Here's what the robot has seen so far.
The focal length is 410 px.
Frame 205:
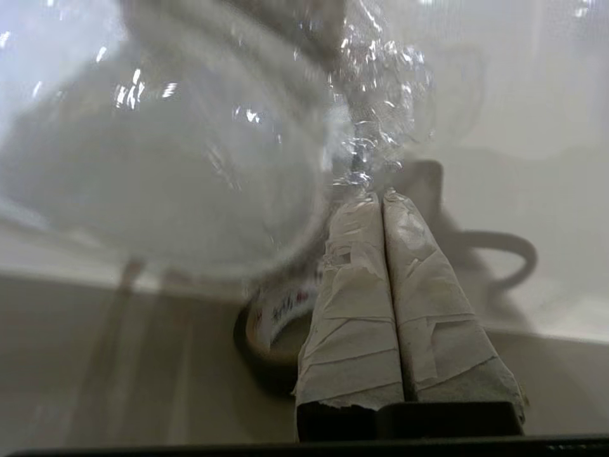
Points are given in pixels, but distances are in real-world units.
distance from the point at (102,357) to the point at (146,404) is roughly 1 in
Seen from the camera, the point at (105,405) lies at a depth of 7 in.
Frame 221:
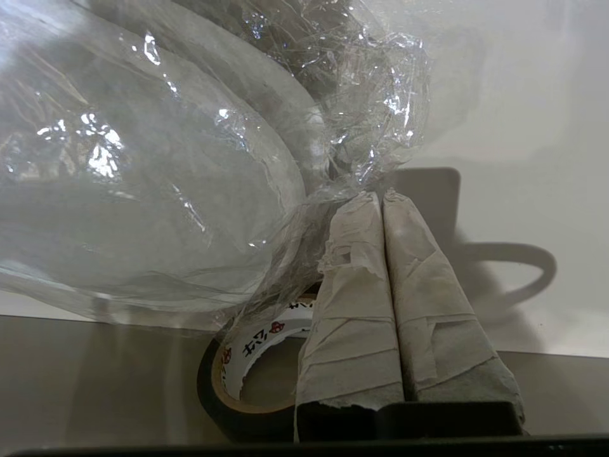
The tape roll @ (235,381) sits 7 in from the camera.
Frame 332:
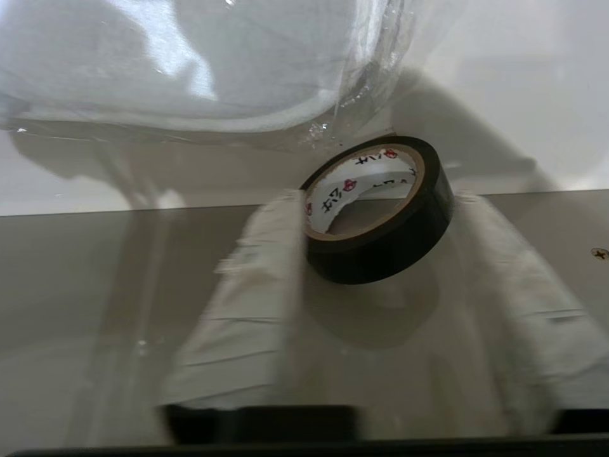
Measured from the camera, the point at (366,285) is 7 in away.
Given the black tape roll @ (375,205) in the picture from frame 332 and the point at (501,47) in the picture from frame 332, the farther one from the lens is the black tape roll @ (375,205) in the picture from frame 332.
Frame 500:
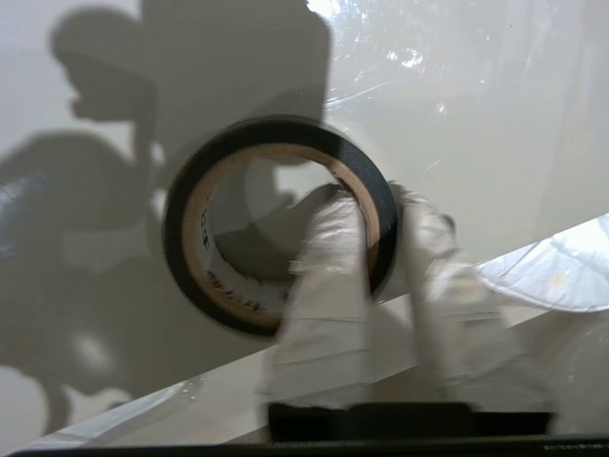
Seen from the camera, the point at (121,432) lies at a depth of 14 in.
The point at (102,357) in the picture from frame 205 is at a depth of 7 in.
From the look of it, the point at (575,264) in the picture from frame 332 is 6 in from the camera.
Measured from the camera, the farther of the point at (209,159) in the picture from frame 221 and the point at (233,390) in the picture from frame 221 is the point at (233,390) in the picture from frame 221.
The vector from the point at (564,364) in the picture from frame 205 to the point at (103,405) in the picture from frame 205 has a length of 8 in.
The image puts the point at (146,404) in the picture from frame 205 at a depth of 7 in.
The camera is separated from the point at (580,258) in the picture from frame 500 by 13 in.
